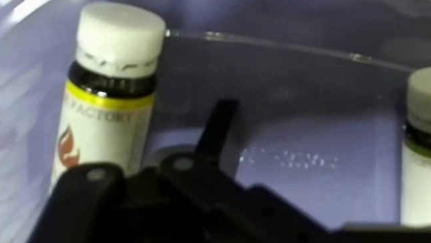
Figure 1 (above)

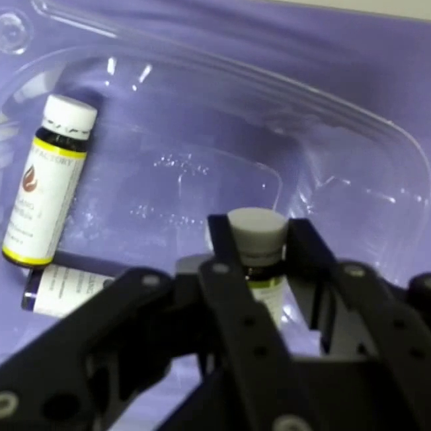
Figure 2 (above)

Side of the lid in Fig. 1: left.
